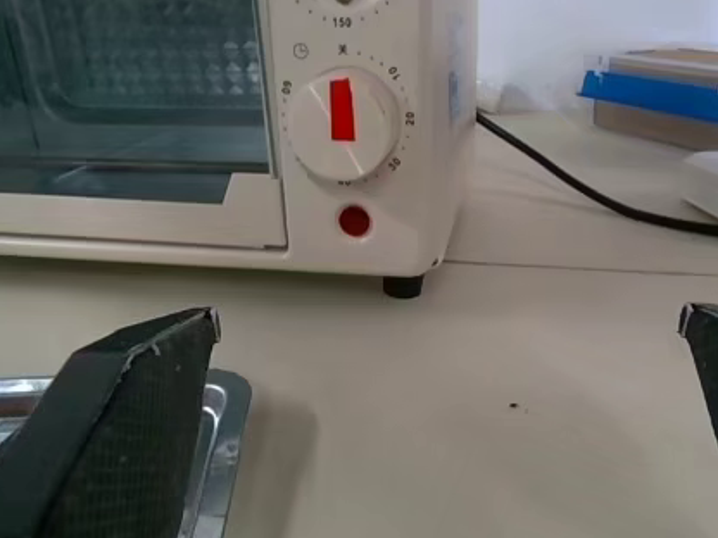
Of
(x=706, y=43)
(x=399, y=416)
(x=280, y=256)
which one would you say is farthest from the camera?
(x=706, y=43)

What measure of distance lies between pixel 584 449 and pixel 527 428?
0.020 metres

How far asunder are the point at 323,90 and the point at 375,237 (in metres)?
0.060

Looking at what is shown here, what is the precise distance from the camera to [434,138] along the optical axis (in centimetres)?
26.6

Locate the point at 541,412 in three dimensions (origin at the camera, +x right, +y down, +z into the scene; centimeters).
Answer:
(6.1, 4.8, 22.3)

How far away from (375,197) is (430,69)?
0.169 feet

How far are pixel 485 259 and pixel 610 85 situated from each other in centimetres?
27.9

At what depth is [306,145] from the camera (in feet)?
0.823

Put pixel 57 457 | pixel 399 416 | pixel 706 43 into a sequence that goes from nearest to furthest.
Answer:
pixel 57 457 → pixel 399 416 → pixel 706 43

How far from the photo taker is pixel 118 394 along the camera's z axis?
2.76 inches

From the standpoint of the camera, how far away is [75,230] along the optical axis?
0.293 m

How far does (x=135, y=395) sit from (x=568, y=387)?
19.3 cm

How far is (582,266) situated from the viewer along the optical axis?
328mm

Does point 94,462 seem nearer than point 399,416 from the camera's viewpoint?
Yes

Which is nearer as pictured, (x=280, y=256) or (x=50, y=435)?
(x=50, y=435)

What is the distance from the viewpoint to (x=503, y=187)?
1.462 ft

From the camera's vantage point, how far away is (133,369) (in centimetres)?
7.4

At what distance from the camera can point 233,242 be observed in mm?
282

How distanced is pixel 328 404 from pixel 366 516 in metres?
0.060

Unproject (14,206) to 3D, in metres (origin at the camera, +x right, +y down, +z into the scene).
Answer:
(-0.143, -0.026, 0.295)

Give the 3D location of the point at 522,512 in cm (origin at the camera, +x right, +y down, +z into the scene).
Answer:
(4.4, 6.6, 17.9)

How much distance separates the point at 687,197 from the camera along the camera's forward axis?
38.9cm

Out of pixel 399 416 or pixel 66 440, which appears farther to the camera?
pixel 399 416
